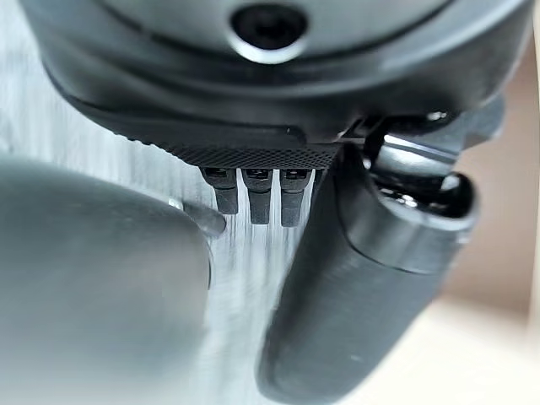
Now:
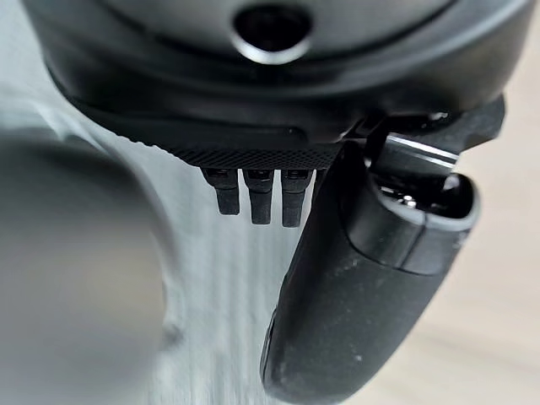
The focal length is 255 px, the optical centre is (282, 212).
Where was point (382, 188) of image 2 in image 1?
on the gripper
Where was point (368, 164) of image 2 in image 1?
on the gripper
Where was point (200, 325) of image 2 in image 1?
[226, 278]
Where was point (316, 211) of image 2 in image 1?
on the gripper
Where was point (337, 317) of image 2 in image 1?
on the gripper
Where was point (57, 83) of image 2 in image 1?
on the gripper
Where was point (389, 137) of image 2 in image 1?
on the gripper
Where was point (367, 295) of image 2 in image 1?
on the gripper
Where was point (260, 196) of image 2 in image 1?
on the gripper
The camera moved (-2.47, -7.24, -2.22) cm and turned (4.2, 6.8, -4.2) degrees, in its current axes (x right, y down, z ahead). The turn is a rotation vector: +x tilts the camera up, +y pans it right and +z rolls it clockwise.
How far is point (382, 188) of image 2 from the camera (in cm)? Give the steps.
Same point in image 1: it moves with the camera, so can't triangulate
Depth by eye: about 6.2 cm
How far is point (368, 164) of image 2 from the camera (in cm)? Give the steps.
Same point in image 1: it moves with the camera, so can't triangulate
Depth by eye: about 6.0 cm
